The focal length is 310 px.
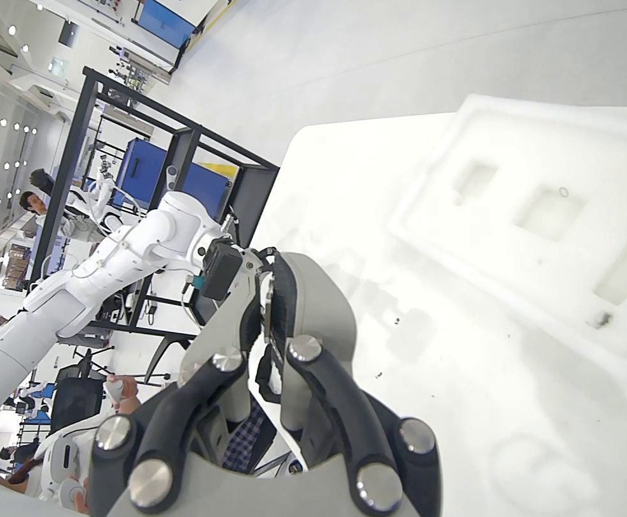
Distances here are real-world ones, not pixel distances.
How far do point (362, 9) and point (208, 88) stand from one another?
2.87m

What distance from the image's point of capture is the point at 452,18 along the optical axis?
1.33 m

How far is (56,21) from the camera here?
15.124 feet

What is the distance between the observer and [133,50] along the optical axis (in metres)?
4.86

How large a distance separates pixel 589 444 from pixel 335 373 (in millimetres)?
346

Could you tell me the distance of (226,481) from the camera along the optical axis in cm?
5.5

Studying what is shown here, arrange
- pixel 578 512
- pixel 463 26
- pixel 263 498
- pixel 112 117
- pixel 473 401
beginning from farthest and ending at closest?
pixel 112 117
pixel 463 26
pixel 473 401
pixel 578 512
pixel 263 498

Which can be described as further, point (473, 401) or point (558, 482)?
point (473, 401)

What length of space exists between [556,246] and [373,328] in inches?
9.80

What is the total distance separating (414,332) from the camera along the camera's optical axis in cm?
42.5

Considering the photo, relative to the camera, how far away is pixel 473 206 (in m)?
0.39

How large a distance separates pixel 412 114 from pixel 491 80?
12.40 inches

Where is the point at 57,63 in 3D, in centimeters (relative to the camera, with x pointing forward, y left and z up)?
(485.7, 461.6, 358.4)

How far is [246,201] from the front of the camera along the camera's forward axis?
136.9 centimetres

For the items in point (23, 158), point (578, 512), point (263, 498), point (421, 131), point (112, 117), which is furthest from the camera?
point (23, 158)

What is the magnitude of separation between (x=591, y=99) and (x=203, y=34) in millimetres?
5822

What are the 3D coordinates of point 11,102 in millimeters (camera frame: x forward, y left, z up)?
(4620, 5362, 2832)

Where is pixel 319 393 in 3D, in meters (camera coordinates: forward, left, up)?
(0.074, -0.001, -0.034)

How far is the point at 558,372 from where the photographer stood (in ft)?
1.00

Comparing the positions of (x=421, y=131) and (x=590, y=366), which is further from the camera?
(x=421, y=131)

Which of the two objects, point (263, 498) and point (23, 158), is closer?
point (263, 498)

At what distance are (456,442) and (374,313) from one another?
0.20 metres

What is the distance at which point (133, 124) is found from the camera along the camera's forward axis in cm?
437.7
